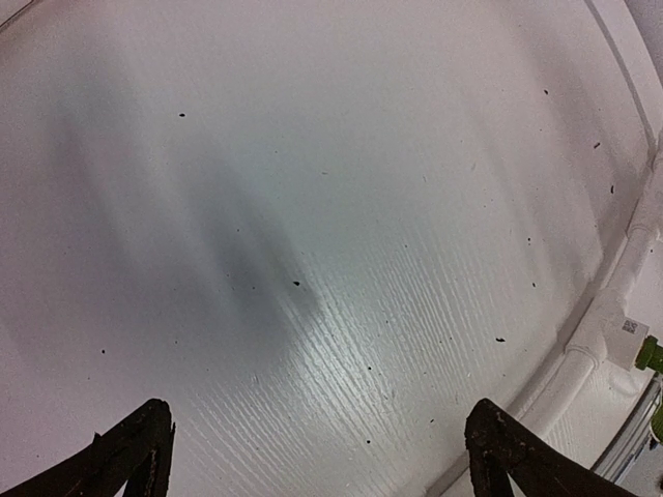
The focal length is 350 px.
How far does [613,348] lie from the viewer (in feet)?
0.706

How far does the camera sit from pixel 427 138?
0.615 ft

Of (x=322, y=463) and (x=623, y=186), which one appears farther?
(x=623, y=186)

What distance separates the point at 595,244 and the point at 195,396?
0.316 m

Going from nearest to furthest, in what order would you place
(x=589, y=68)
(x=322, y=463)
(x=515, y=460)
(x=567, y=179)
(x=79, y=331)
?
(x=515, y=460) → (x=79, y=331) → (x=322, y=463) → (x=567, y=179) → (x=589, y=68)

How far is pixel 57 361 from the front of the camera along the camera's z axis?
131 mm

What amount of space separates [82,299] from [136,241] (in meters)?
0.039

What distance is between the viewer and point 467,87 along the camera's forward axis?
19.8cm

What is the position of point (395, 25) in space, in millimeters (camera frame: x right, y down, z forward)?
(44, -131, 183)

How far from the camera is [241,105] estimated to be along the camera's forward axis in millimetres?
158

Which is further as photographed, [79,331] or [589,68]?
[589,68]

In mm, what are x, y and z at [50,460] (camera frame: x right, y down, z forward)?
(-148, 119, 126)

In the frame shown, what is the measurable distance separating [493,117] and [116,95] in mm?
221

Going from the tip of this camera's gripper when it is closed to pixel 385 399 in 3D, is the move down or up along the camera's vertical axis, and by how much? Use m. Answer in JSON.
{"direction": "down", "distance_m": 0.035}

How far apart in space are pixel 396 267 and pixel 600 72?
32.0 centimetres

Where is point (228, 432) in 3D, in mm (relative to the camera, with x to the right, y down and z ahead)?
(-47, 96, 156)

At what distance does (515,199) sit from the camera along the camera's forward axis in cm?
20.8

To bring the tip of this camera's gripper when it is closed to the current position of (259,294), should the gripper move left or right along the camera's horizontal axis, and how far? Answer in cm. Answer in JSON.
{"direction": "left", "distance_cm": 3.0}

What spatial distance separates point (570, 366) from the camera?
0.734ft

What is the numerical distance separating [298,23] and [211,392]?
0.196 metres

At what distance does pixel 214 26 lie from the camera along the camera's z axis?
0.502 ft

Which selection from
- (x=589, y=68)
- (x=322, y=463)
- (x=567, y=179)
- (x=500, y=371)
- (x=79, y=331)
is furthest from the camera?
(x=589, y=68)

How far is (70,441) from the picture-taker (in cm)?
13.1

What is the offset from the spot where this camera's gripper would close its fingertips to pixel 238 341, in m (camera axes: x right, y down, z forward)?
(-0.040, -0.005, 0.064)

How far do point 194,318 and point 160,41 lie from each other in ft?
0.452

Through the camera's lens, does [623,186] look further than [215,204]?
Yes

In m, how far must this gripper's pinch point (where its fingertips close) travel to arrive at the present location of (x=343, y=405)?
0.088
